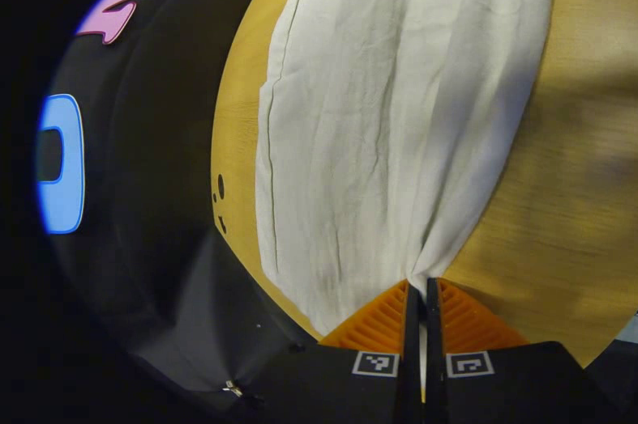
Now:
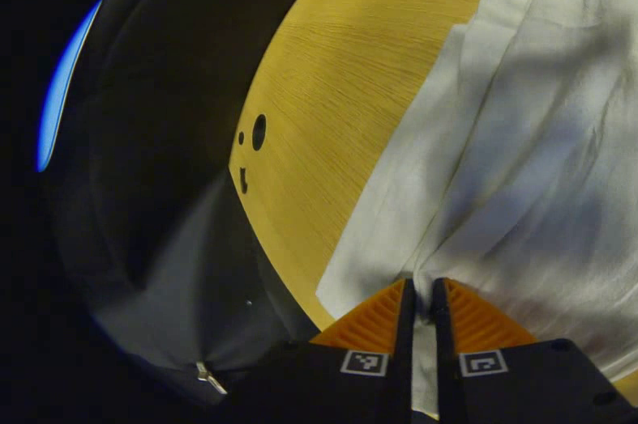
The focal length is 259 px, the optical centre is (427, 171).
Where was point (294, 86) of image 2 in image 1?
[228, 145]
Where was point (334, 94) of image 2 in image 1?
[241, 141]
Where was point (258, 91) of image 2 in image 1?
[215, 160]
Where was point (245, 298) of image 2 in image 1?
[254, 322]
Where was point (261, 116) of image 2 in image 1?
[219, 175]
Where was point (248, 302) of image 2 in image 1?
[258, 325]
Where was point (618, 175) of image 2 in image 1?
[305, 119]
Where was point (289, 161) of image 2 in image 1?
[235, 188]
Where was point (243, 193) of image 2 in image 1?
[226, 235]
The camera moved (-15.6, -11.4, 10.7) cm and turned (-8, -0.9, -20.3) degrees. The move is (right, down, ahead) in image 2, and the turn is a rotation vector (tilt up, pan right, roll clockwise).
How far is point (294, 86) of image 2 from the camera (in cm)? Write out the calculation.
Match in image 1: (228, 145)
Lens distortion: too large to triangulate
Estimated depth: about 24.2 cm
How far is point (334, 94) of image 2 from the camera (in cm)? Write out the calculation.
Match in image 1: (241, 141)
Lens distortion: too large to triangulate
Estimated depth: about 19.8 cm
